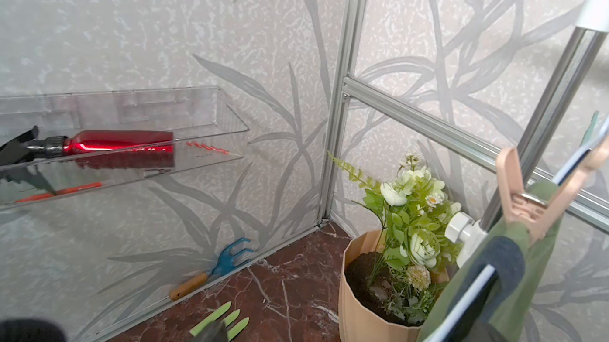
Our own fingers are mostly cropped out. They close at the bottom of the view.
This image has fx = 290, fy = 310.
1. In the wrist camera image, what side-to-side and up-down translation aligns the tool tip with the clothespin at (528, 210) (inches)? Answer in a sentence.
The alignment correction needed for the clothespin at (528, 210) in the gripper's own frame is 3.4in right and 0.3in up.
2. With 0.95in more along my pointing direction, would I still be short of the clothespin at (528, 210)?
yes
